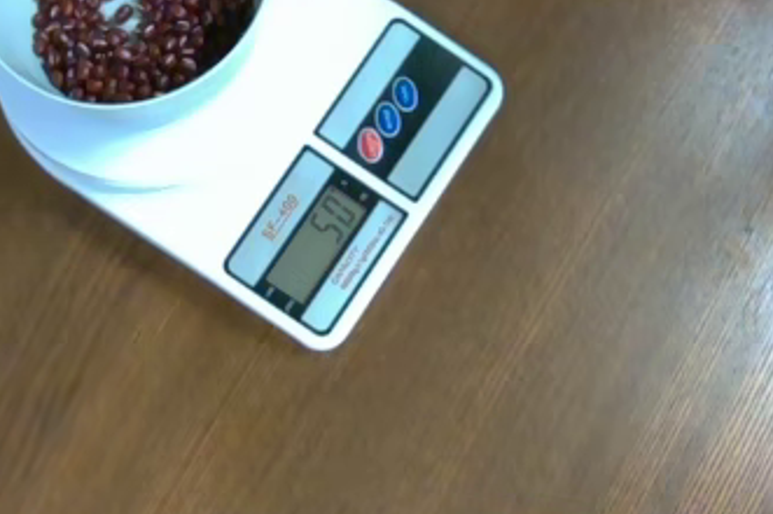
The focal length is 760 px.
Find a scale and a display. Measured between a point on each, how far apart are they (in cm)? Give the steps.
Scale: at (283, 195), depth ≈ 33.7 cm
Display: at (335, 218), depth ≈ 33.8 cm
Offset across the image ≈ 2.5 cm
Depth offset = 33.8 - 33.7 = 0.1 cm
Distance = √(offset across the image² + depth offset²) = √(2.5² + 0.1²) = 2.5 cm
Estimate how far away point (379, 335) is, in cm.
34.8
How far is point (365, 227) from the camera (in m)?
0.339
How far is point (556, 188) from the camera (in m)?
0.354
